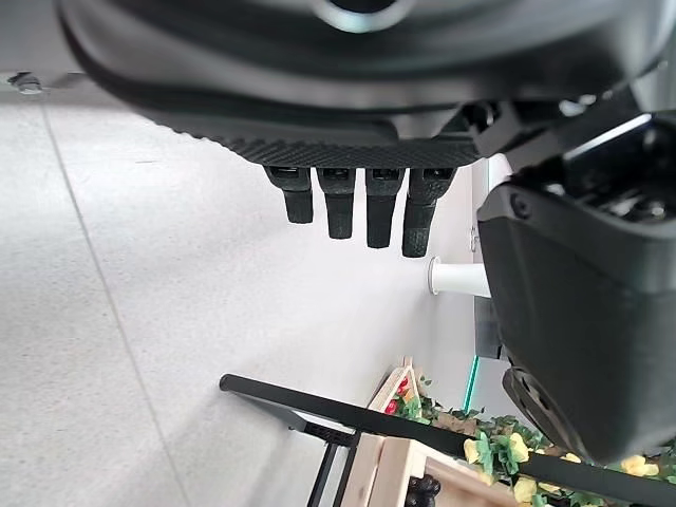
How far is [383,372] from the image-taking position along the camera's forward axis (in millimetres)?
1313

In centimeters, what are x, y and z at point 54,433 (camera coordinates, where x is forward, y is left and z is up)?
(38.8, 37.2, -21.2)

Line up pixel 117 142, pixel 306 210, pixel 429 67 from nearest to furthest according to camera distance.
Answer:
pixel 429 67
pixel 306 210
pixel 117 142

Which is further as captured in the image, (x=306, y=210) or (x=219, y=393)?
(x=219, y=393)

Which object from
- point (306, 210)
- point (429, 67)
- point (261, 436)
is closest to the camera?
point (429, 67)

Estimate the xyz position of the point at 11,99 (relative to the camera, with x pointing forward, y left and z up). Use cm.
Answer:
(34.5, 38.2, 18.0)

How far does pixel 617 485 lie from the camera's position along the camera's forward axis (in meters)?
0.34

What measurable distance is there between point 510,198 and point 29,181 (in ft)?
1.69

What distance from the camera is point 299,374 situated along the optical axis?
0.82 meters

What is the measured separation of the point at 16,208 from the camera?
1.169 ft

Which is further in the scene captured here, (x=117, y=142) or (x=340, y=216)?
(x=117, y=142)

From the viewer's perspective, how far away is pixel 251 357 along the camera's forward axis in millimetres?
673

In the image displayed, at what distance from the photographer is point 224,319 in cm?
60.8

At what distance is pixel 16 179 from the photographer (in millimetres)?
356

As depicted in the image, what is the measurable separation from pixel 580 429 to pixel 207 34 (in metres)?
0.10

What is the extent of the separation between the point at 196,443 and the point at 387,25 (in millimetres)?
684

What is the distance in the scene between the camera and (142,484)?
0.48m

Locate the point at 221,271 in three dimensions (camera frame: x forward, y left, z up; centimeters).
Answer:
(60.2, 25.1, -1.8)

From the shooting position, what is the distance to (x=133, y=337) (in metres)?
0.47

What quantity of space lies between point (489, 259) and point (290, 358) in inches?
30.47

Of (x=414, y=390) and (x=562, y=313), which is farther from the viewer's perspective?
(x=414, y=390)

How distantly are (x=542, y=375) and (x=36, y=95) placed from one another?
55.3 cm

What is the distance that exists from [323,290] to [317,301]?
41mm
